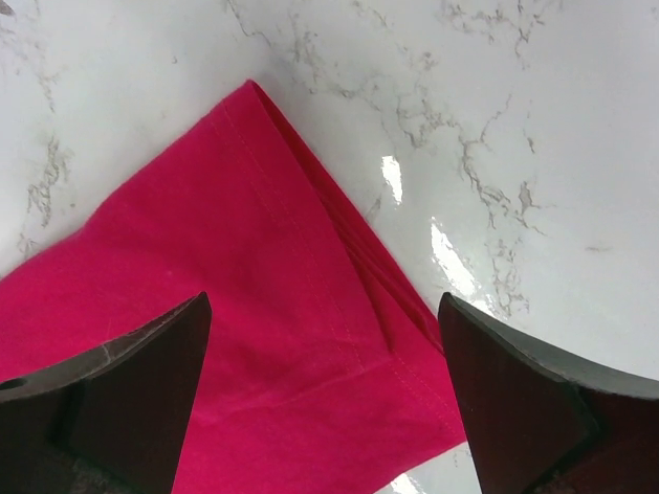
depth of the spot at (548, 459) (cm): 7.6
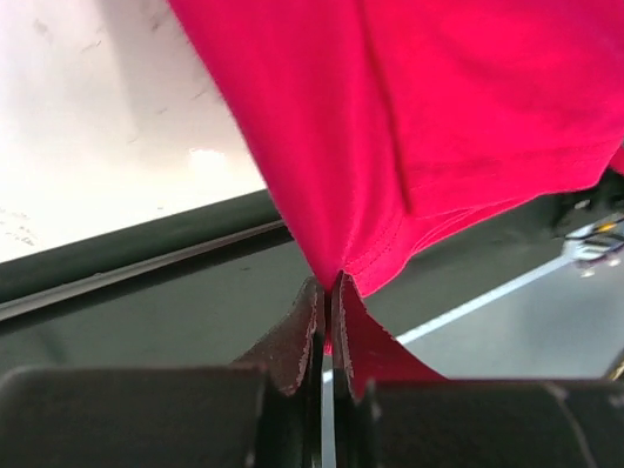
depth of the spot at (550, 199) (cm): 35.1
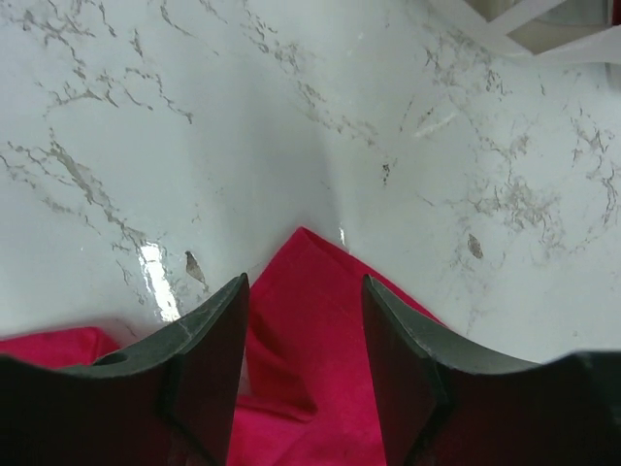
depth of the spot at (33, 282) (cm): 15.8
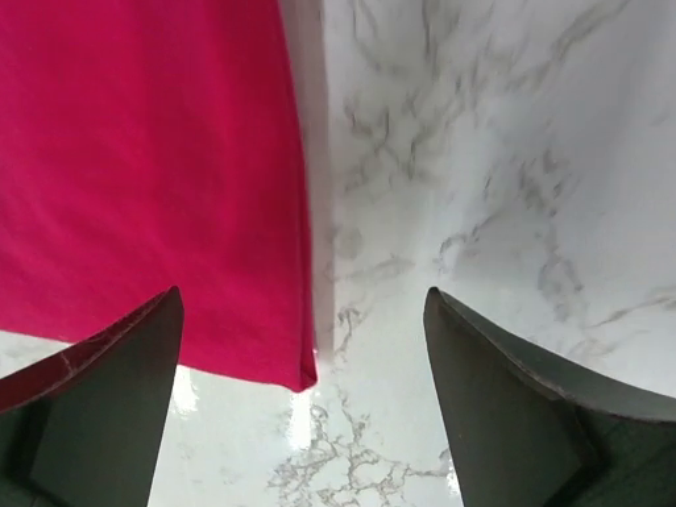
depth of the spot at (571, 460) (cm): 7.1
